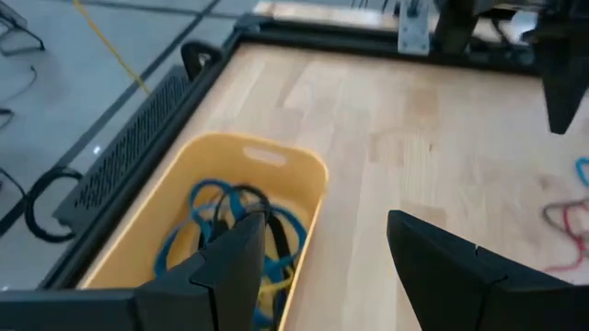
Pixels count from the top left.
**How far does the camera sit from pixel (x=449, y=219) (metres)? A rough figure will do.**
0.32 metres

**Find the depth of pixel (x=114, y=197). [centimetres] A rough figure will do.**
33 centimetres

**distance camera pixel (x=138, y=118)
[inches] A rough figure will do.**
32 inches

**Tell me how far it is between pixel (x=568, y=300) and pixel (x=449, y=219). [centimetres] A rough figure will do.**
31 centimetres

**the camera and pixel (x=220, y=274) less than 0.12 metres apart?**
Yep

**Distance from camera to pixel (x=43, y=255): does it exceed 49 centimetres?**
Yep

